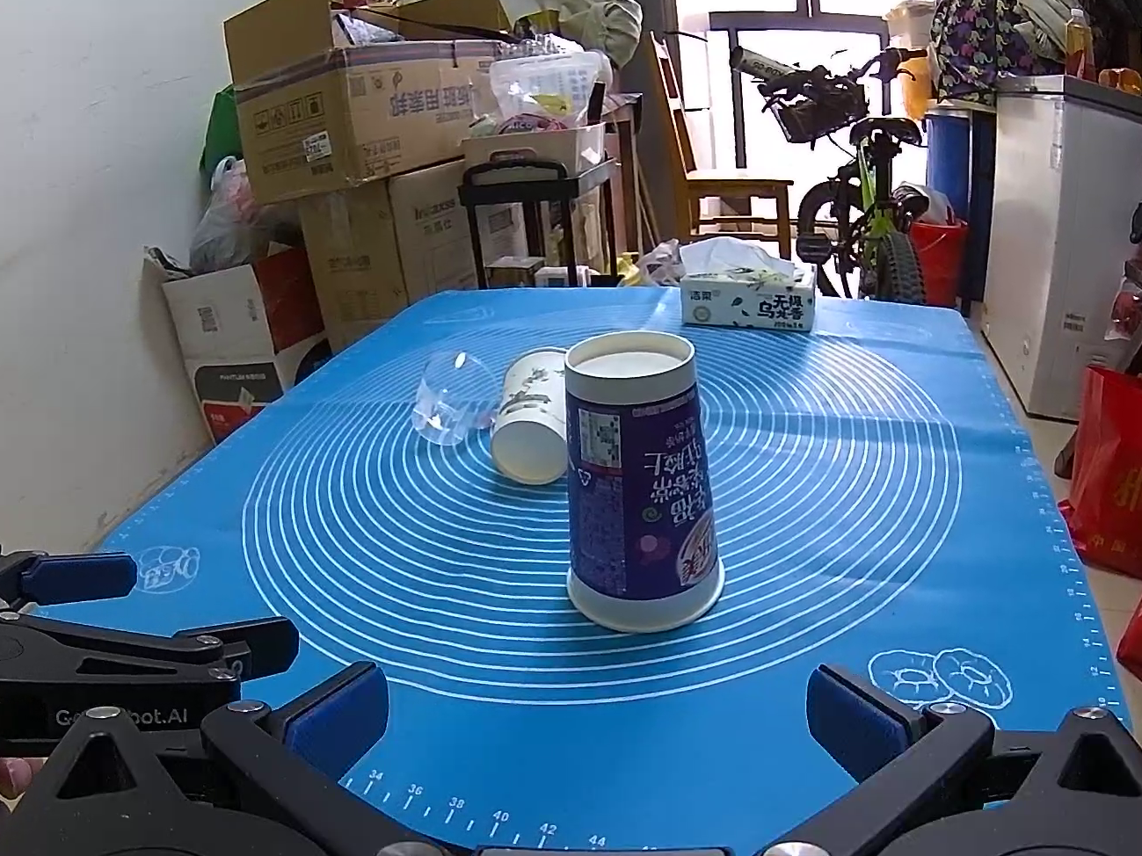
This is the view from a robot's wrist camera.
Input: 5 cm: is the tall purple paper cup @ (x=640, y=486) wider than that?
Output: yes
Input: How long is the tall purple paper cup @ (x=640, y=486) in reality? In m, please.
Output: 0.137 m
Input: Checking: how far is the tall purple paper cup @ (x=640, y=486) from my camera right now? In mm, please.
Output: 269 mm
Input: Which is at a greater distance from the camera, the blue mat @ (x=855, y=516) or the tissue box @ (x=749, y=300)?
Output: the tissue box
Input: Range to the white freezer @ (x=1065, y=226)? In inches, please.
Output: 41.2 in
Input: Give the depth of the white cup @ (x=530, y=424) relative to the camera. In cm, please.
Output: 38.9 cm
